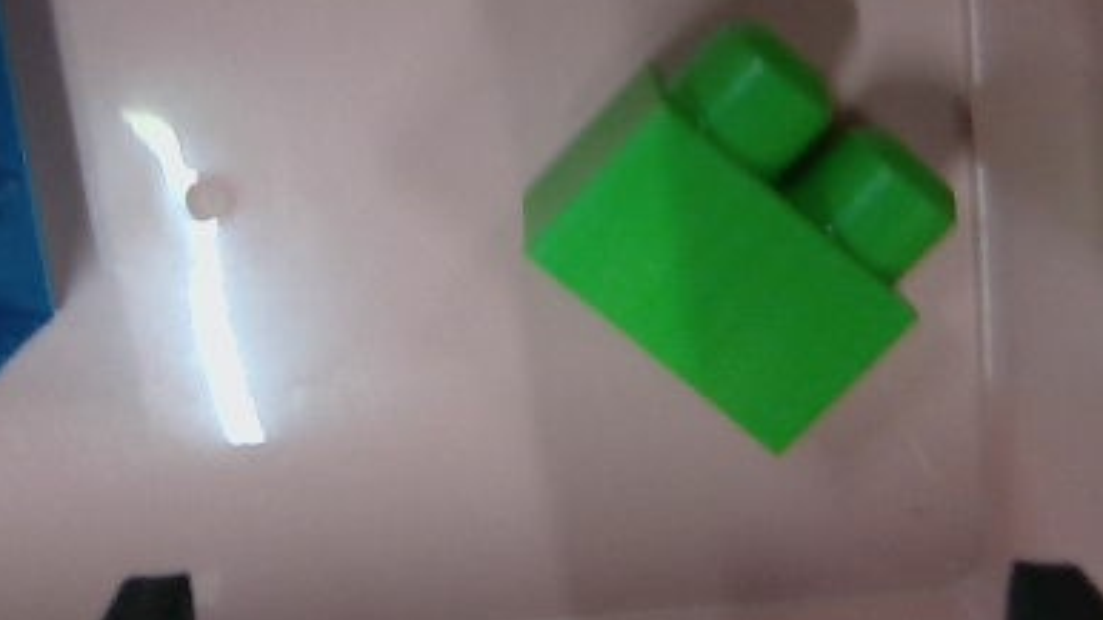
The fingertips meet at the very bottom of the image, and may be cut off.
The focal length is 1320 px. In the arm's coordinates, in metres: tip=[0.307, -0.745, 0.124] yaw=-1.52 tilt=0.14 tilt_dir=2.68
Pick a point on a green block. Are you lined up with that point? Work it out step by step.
Green block: at (732, 278)
Where the gripper would land: (594, 288)
Gap right in the image: about 0.025 m
Gap up in the image: about 0.014 m
Image right, in the arm's axes = (cos(yaw), sin(yaw)) = (cos(-1.52), sin(-1.52)) = (0.051, -0.999)
Image up, in the arm's axes = (-sin(yaw), cos(yaw)) = (0.999, 0.051)
Move = gap right * image right + gap up * image up = 0.025 * (0.051, -0.999) + 0.014 * (0.999, 0.051) = (0.015, -0.024) m
Goal = tip + move = (0.307, -0.745) + (0.015, -0.024) = (0.322, -0.769) m
Distance to move = sqrt(0.015^2 + (-0.024)^2) = 0.028 m
Lined up (within 0.02 m)? 0.028 >= 0.02, so no
